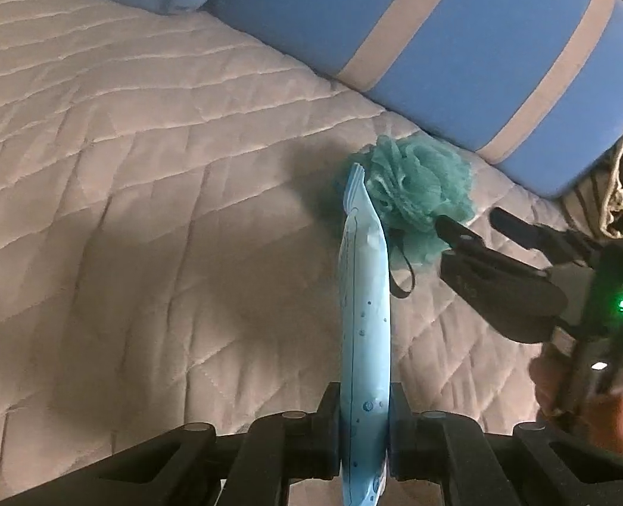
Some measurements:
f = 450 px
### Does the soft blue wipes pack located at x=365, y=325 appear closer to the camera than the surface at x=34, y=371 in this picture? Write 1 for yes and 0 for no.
1

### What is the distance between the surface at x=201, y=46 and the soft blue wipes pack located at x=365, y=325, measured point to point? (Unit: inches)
15.2

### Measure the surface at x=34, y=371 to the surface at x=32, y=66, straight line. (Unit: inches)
9.8

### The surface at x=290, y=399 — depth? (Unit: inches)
10.2

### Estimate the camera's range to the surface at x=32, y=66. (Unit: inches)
11.3

